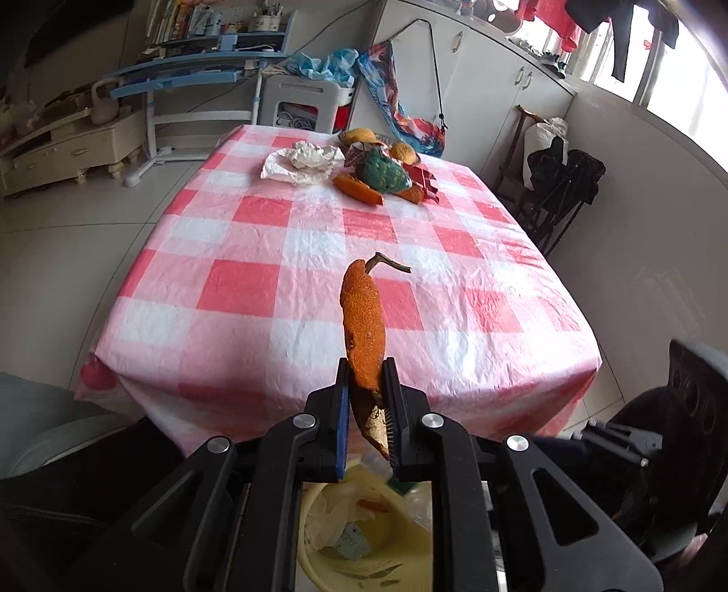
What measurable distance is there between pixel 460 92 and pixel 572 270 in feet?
3.428

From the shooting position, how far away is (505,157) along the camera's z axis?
4.328 ft

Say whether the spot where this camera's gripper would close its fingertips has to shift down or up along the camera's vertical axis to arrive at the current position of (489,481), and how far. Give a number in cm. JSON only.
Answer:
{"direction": "down", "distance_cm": 2.0}

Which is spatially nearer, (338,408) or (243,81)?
(338,408)

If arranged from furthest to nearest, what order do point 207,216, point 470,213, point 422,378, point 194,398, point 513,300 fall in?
point 470,213, point 513,300, point 207,216, point 422,378, point 194,398

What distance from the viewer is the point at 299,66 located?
2.874 feet

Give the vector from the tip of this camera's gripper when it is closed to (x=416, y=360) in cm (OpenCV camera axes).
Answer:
(3.8, 1.0, 6.0)

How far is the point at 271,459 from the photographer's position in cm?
6.2

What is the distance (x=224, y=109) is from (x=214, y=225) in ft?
4.446

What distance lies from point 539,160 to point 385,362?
1354mm

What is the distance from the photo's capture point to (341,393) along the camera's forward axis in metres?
0.095

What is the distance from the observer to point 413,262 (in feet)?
0.880

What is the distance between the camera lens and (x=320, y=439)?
7.6 cm

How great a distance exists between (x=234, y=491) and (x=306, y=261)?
0.192 m

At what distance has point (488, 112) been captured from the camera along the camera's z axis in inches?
44.18

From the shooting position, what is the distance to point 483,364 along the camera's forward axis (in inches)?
7.93

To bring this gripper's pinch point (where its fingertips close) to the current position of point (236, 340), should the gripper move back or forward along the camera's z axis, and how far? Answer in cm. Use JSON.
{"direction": "forward", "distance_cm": 3.4}

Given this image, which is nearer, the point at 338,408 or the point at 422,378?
the point at 338,408

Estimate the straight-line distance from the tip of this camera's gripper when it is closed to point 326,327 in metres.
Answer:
0.067

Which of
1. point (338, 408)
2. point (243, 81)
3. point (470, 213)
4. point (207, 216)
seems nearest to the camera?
point (338, 408)

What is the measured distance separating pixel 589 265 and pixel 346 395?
1.464 m

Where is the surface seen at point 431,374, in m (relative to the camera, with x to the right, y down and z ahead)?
(0.048, 0.054, 0.186)

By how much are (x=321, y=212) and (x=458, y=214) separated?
8.01 inches

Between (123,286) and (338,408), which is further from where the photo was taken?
(123,286)

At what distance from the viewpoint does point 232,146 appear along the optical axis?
0.351 meters

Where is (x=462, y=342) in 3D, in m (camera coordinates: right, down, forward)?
(0.080, 0.036, 0.212)

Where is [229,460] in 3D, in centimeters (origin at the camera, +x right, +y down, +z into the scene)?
(-3.6, 4.5, 6.1)
